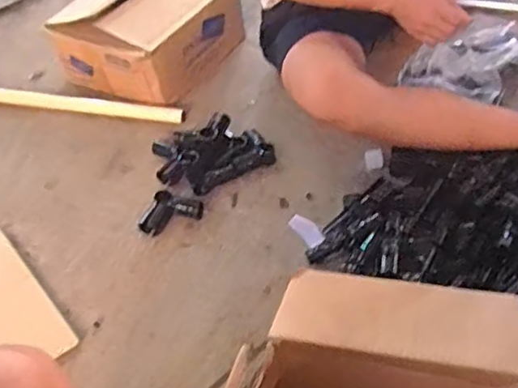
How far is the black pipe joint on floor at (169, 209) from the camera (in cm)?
97.0
